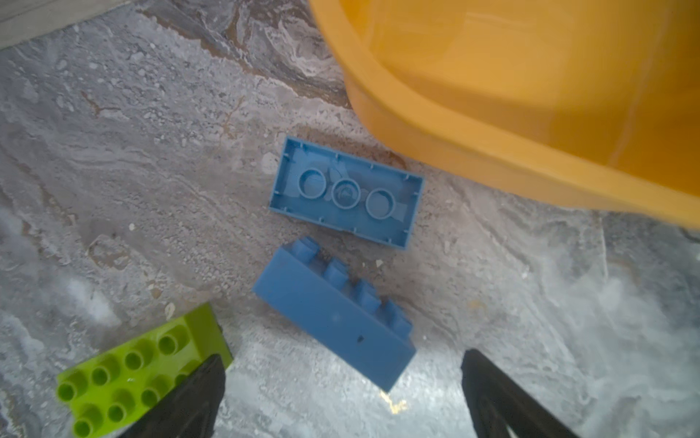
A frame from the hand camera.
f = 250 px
**Question:** If a text caption were centered exactly between the blue brick at 363,327 and the green brick at 110,388, on which side of the caption would the blue brick at 363,327 be: right or left?
**Answer:** Right

**Question:** Is it untrue that the blue brick at 363,327 is not right of the green brick at 110,388?
**Answer:** Yes

**Question:** Is the strip of image to the left of the yellow tub at 543,98 narrower than the strip to its right?
**Answer:** No

